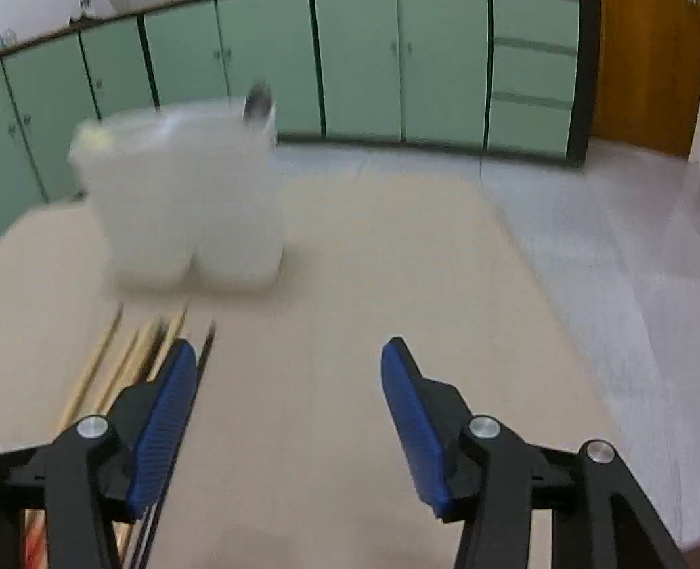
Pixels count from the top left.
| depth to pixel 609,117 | 1.866 metres |
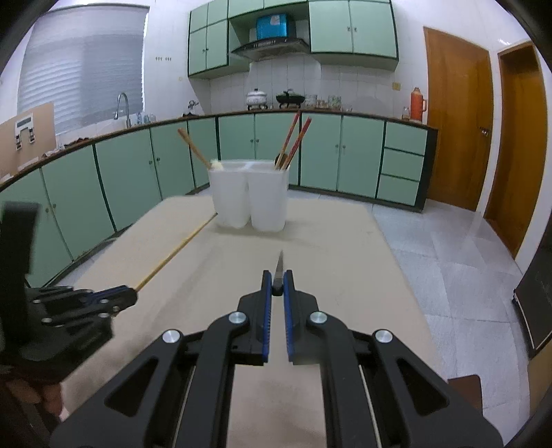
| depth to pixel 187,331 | 0.214 metres |
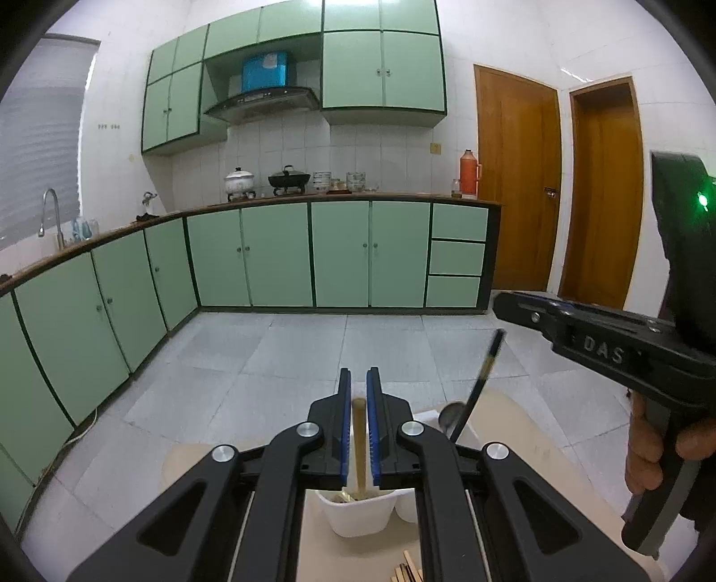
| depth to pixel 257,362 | 1.360 metres |
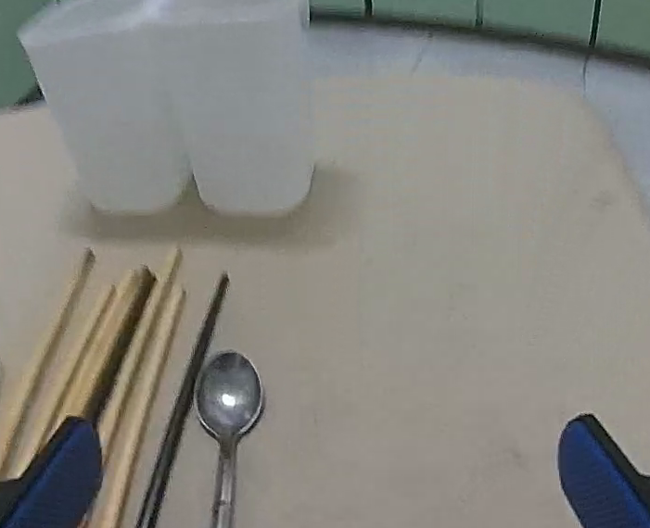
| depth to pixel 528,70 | 1.531 metres |
